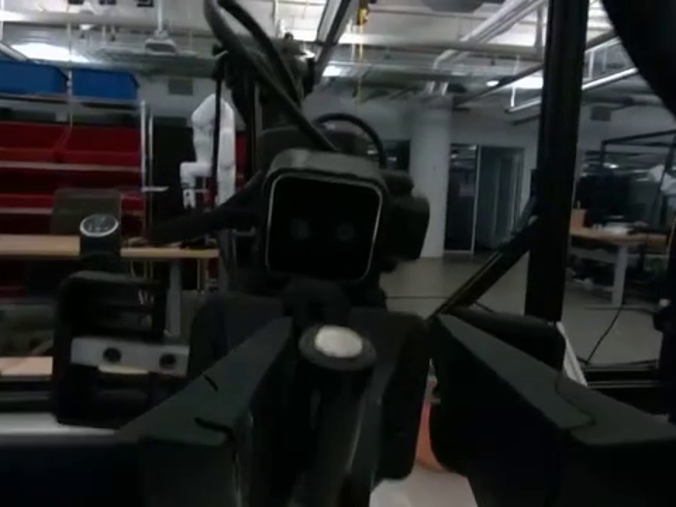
The surface at x=656, y=189 has a depth from the camera of 4.97m.
Comparing how far the surface at x=0, y=240 and the surface at x=469, y=224 are from the camera, the nearer is the surface at x=0, y=240.
Seen from the camera, of the surface at x=503, y=131 and the surface at x=52, y=133 the further one is the surface at x=503, y=131.
The 3D distance between the surface at x=469, y=224 and the surface at x=52, y=133 comes to 4.30m.
From where the picture was taken, the surface at x=516, y=102 is about 5.50m away.
The scene depth at the surface at x=471, y=31 is 4.80m.
